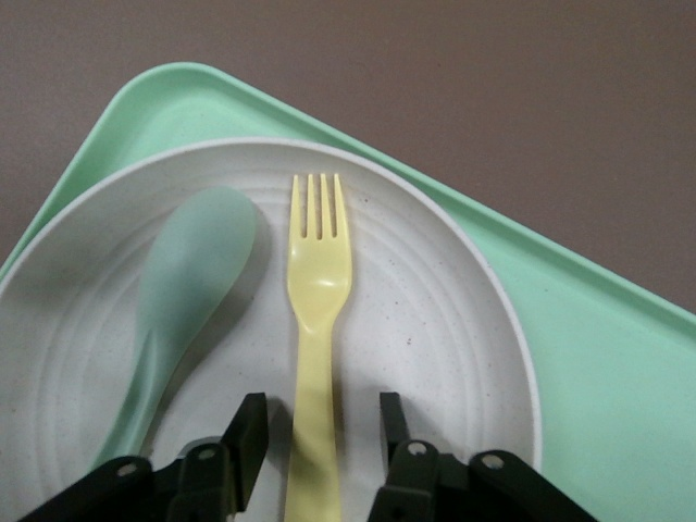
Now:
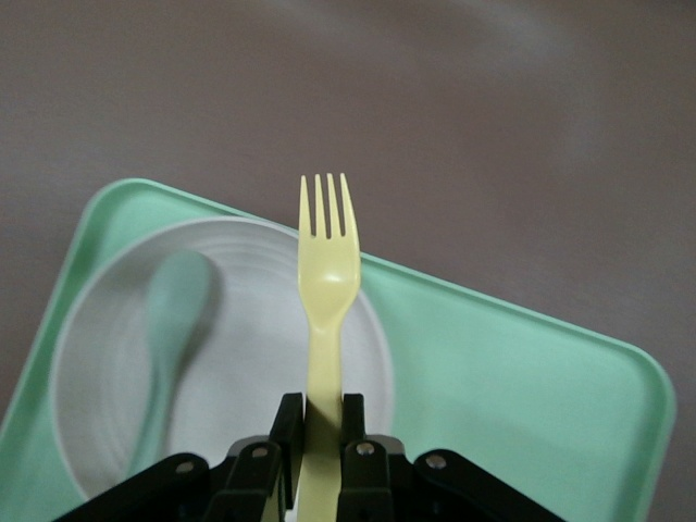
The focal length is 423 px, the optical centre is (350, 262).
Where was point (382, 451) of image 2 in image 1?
on the gripper
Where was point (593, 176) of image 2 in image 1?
out of view
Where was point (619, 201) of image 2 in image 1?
out of view
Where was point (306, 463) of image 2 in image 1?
moved
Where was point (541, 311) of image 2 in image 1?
out of view
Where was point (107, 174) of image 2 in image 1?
[152, 62]
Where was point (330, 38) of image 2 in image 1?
out of view
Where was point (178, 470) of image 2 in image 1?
on the gripper
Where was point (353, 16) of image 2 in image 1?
out of view
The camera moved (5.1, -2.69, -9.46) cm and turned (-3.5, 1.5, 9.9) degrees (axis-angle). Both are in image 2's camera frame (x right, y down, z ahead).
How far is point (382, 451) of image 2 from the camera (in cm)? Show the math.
In image 1: it moves with the camera, so can't triangulate
Depth by eye ≈ 11.6 cm
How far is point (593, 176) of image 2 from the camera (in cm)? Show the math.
In image 1: out of view, so can't triangulate
Depth by eye ≈ 26.6 cm
